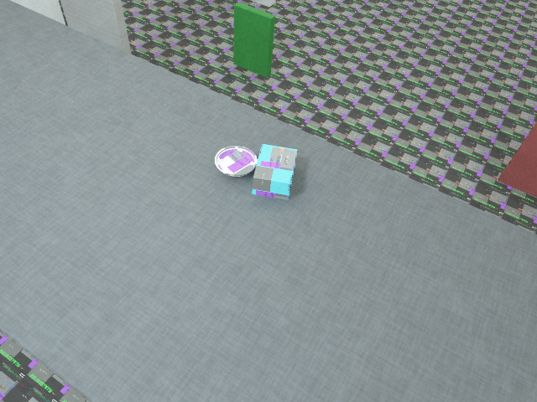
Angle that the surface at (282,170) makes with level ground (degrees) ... 0
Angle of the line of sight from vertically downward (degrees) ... 40
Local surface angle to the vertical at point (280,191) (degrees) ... 0
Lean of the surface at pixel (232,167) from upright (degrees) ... 90
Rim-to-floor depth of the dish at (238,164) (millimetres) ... 15
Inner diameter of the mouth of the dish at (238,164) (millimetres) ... 78
